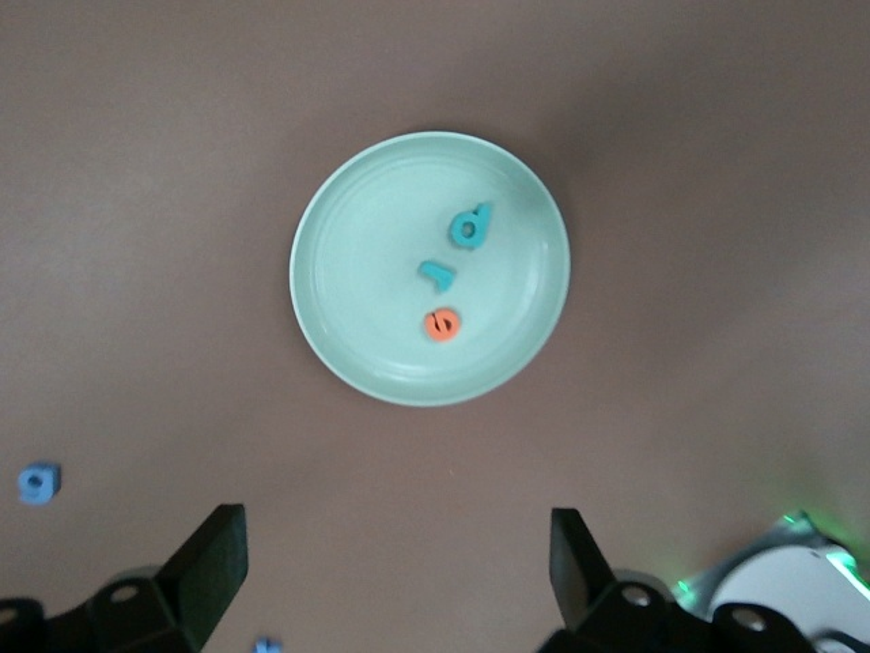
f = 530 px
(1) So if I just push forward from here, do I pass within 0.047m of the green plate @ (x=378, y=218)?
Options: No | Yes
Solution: No
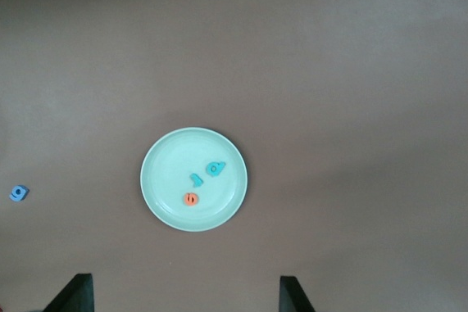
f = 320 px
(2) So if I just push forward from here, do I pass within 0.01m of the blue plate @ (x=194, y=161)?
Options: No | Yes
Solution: No
